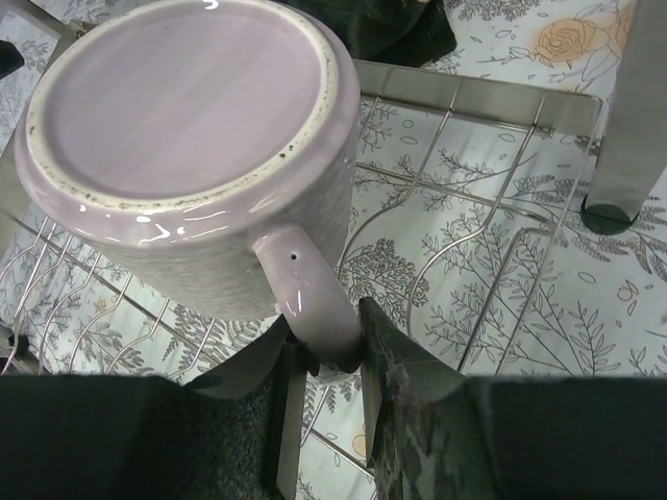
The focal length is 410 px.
[INFO] distance point 216,271 to point 152,403 (centimetres): 8.3
[INFO] camera depth of point 152,403 (centimetres): 3.5
[INFO] depth of point 256,21 (centimetres): 13.0
[INFO] distant one of point 2,184, point 317,101: point 2,184
[INFO] d(point 317,101, point 410,404) (centimetres): 8.5
[INFO] viewer distance to point 410,404 (centimetres): 5.6
[INFO] distance from camera to point 216,271 (centimetres): 11.5
